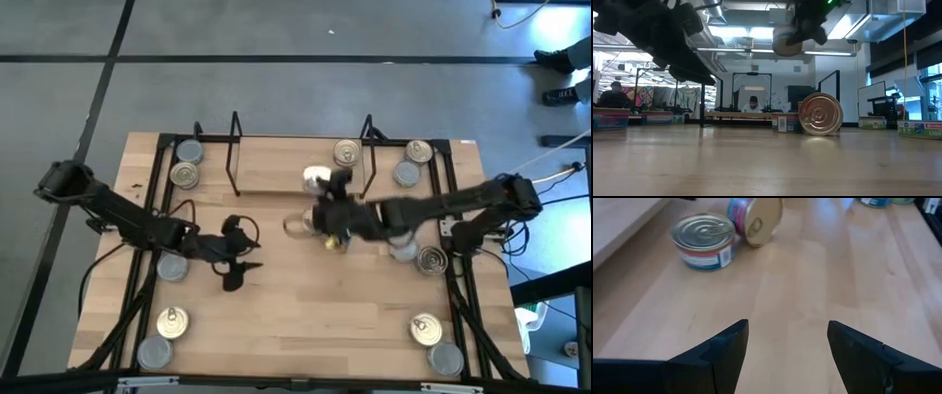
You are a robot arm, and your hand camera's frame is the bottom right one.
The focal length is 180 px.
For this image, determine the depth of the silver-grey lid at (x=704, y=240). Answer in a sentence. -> Its depth is about 226 millimeters.
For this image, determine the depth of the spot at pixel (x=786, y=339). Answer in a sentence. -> Its depth is about 197 millimeters.
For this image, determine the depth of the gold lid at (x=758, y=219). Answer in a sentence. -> Its depth is about 254 millimeters.
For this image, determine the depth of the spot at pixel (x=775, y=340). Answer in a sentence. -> Its depth is about 195 millimeters.
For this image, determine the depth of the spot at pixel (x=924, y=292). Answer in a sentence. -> Its depth is about 255 millimeters.
